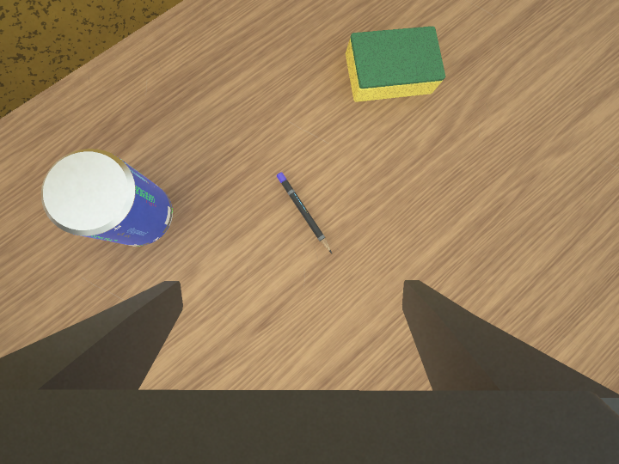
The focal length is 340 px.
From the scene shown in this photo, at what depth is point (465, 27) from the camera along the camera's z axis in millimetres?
454

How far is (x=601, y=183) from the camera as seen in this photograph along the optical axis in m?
0.443

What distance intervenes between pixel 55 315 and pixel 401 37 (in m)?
0.500

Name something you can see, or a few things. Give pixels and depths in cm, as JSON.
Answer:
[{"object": "can", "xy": [105, 199], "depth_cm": 27.8}, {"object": "pencil", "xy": [303, 210], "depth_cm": 39.5}, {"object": "sponge", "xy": [394, 63], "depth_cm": 39.7}]

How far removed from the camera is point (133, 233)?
0.318 m

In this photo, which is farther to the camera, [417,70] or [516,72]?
[516,72]

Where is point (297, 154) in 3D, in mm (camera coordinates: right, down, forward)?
(-15, -94, 411)

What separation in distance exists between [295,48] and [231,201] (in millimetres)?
211

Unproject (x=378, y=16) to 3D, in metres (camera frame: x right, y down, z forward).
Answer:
(0.091, -0.282, 0.444)

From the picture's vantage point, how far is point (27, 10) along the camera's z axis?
1.668 feet

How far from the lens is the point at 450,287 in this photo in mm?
408

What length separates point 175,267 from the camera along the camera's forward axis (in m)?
0.382

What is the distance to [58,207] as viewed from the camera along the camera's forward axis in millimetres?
274

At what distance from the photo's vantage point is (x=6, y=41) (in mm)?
524

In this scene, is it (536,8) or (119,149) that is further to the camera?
(536,8)

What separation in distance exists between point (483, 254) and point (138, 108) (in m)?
0.450

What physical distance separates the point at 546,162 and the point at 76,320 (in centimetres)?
59.3
